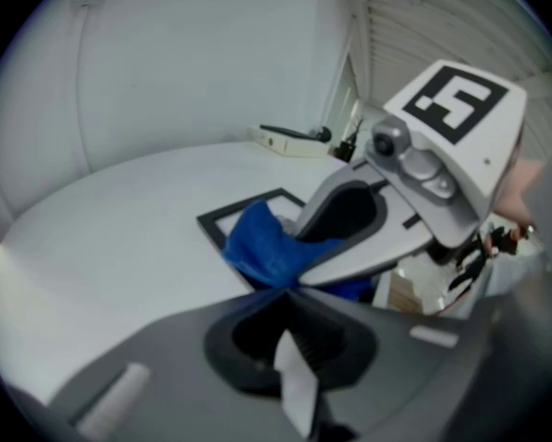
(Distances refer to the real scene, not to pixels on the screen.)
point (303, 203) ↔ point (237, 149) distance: 34.4 centimetres.
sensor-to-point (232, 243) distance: 11.0 centimetres.
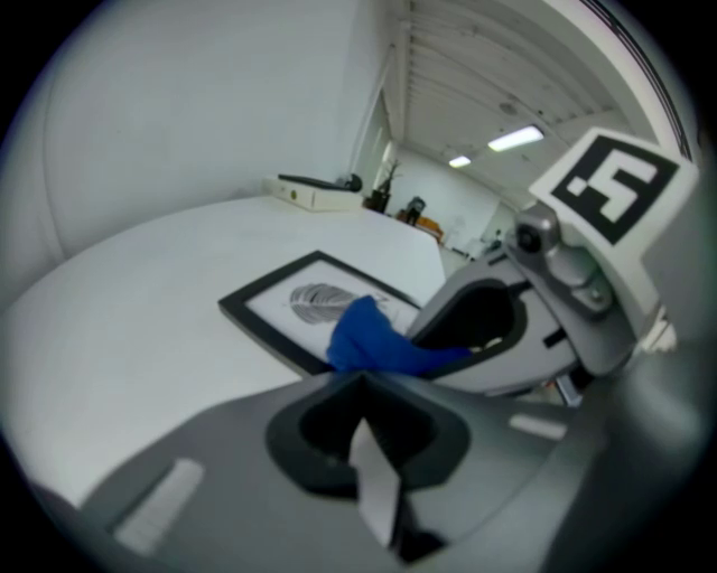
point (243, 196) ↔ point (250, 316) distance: 62.5 centimetres.
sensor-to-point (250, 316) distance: 11.9 centimetres.
